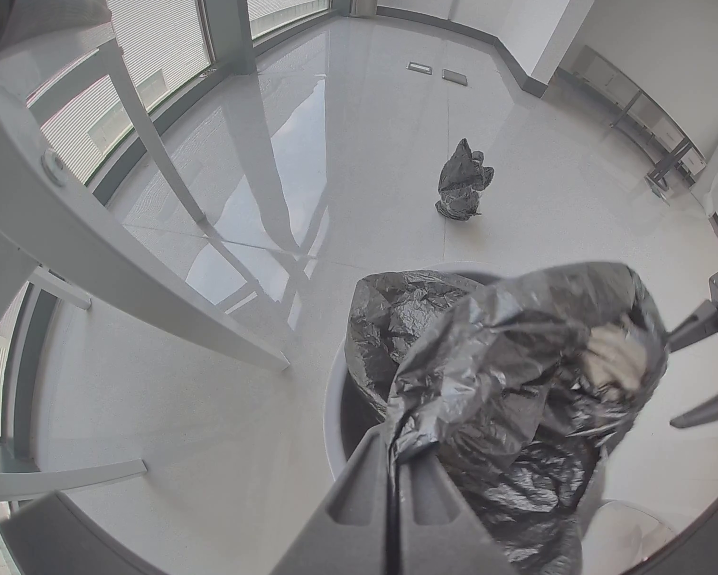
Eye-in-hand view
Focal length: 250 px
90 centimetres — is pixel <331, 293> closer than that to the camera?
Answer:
yes
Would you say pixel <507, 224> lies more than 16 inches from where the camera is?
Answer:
yes
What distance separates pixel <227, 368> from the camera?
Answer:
It's about 37.0 centimetres away.
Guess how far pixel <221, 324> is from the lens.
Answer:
I'd say 17.2 centimetres.
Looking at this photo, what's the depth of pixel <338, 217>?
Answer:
Maybe 50.0 centimetres.
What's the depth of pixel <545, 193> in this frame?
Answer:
It's 59.4 centimetres away.
